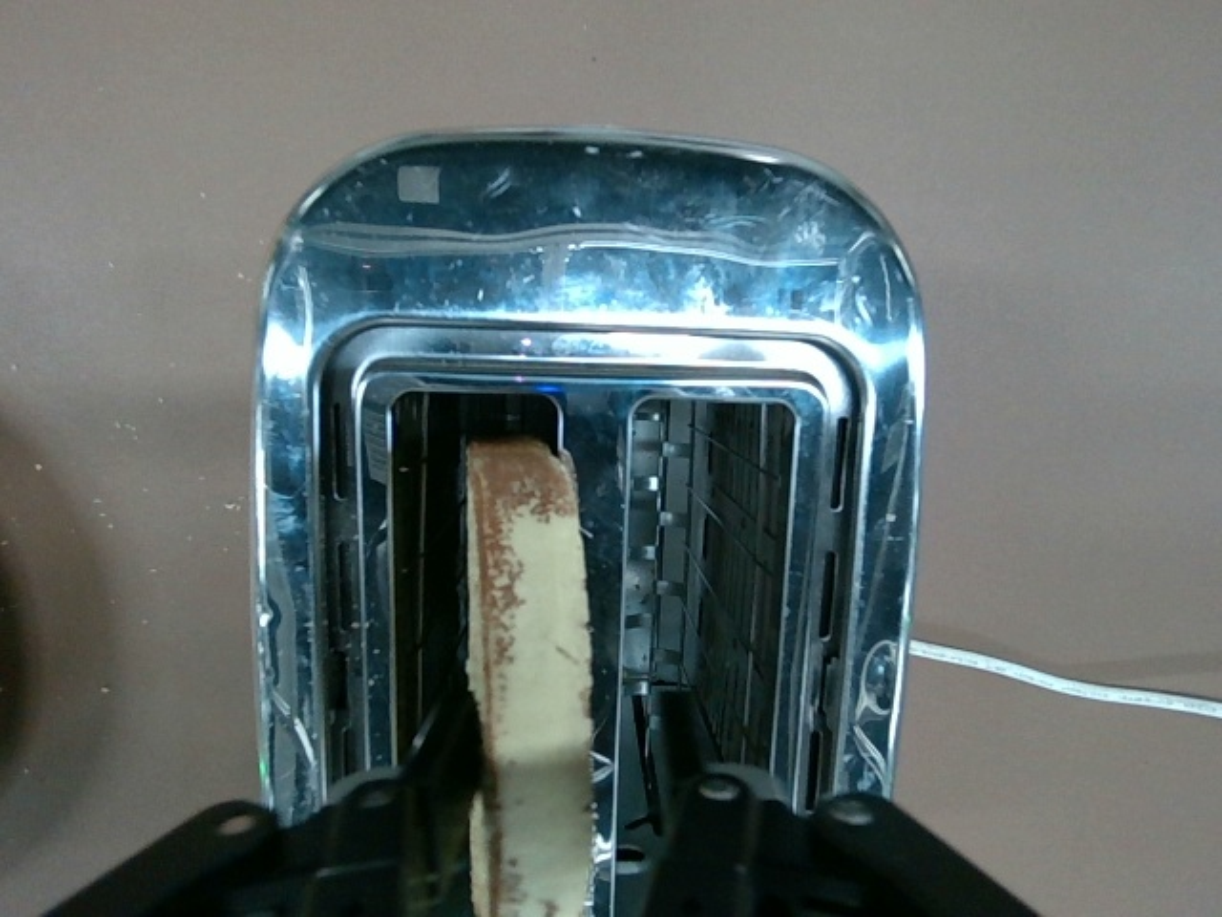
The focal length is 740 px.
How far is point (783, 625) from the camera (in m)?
0.179
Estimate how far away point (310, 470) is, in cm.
15.7
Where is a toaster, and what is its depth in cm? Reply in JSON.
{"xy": [680, 310], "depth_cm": 15.7}
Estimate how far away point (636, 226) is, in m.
0.154
